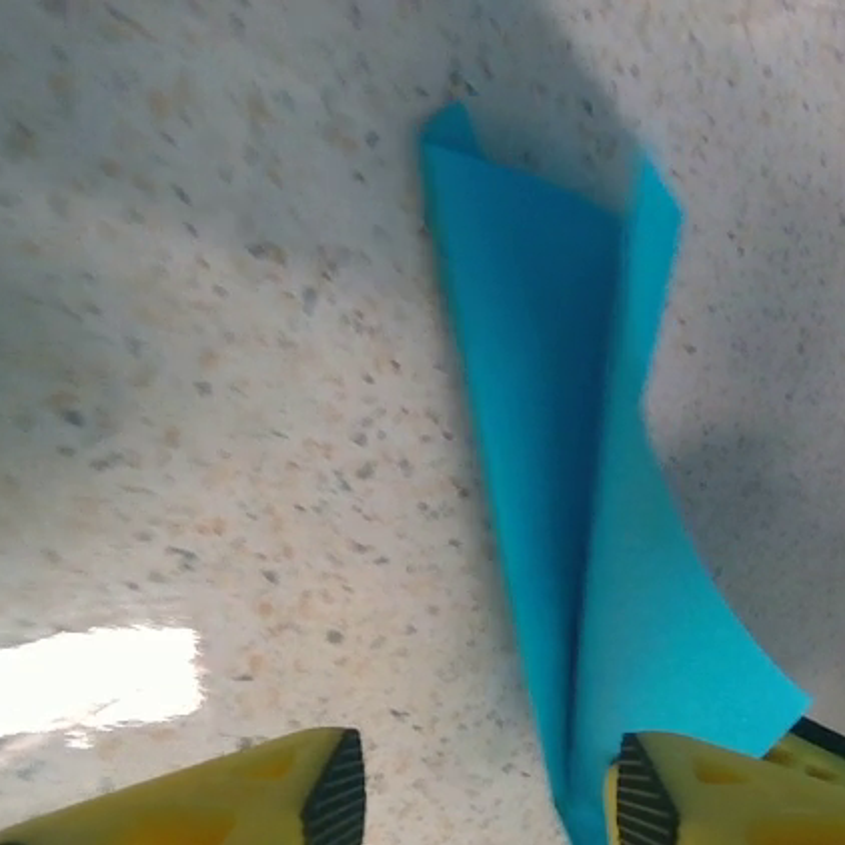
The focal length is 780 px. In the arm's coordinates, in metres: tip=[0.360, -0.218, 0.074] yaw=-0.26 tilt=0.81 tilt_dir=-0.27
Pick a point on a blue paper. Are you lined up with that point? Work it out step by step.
Blue paper: at (629, 639)
Where the gripper would land if lowered vertically: (223, 562)
Gap right in the image ≈ 0.068 m
Gap up in the image ≈ -0.034 m
Image right, in the arm's axes = (cos(yaw), sin(yaw)) = (cos(-0.26), sin(-0.26)) = (0.966, -0.257)
Image up, in the arm's axes = (-sin(yaw), cos(yaw)) = (0.257, 0.966)
Move = gap right × image right + gap up × image up = 0.068 × (0.966, -0.257) + (-0.034) × (0.257, 0.966) = (0.057, -0.050) m
New position = tip + move = (0.360, -0.218) + (0.057, -0.050) = (0.417, -0.268) m
Length of the move = √(0.057² + (-0.050)²) = 0.076 m
Lined up (within 0.02 m)? 0.076 ≥ 0.02, so no
